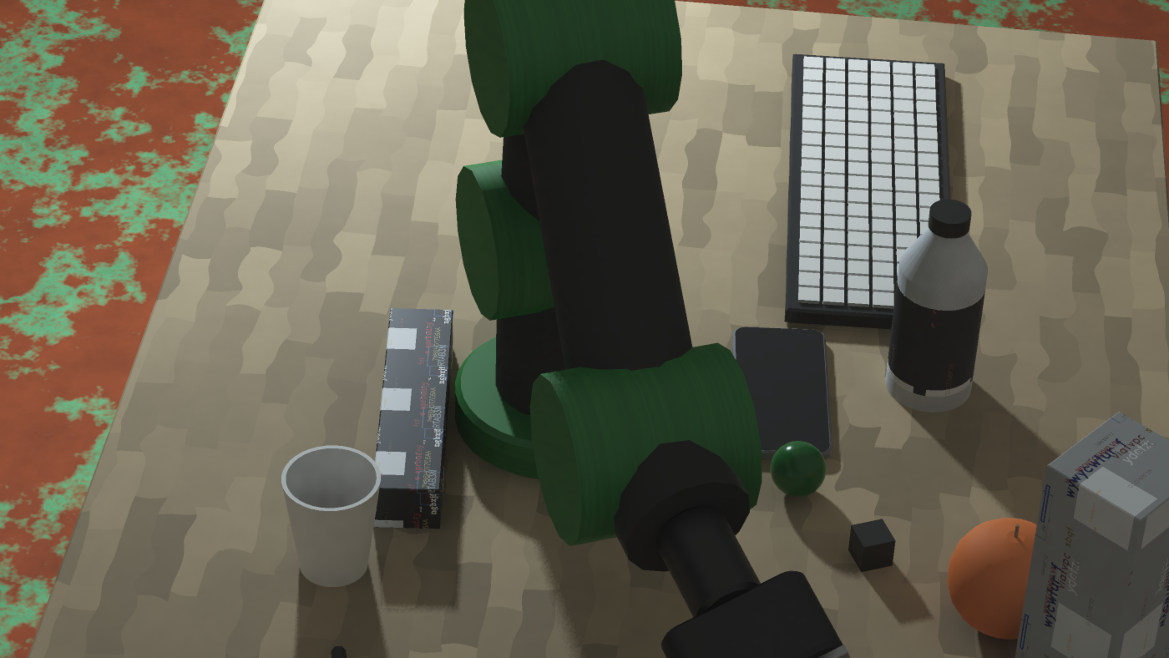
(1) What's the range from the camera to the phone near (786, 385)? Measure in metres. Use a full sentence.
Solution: The phone near (786, 385) has a depth from the camera of 2.24 meters.
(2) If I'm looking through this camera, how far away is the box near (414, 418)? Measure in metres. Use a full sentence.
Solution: From the viewpoint of this photo, the box near (414, 418) is 2.16 meters away.
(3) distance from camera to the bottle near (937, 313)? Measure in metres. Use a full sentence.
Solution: Along the camera's viewing axis, the bottle near (937, 313) is 2.18 meters out.
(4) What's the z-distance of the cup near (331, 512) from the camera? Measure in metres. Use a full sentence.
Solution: The cup near (331, 512) has a depth from the camera of 2.02 meters.
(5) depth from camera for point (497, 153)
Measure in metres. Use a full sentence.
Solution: The camera sees point (497, 153) at a depth of 2.48 meters.
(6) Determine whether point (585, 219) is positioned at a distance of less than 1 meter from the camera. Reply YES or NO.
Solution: NO
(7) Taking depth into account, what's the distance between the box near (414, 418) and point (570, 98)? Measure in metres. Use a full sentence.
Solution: As the crow flies, the box near (414, 418) to point (570, 98) is 0.33 meters.
